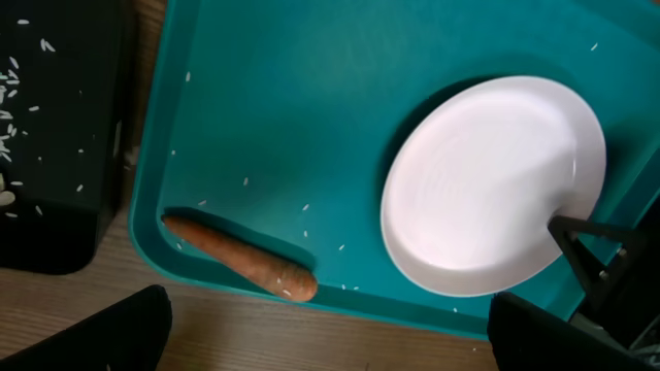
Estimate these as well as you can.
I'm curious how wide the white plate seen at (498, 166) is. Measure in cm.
approx. 19.3 cm
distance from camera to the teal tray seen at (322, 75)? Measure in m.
approx. 0.229 m
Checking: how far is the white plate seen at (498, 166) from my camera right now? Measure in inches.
approx. 10.8 in
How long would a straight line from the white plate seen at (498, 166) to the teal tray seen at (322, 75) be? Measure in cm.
approx. 16.1 cm
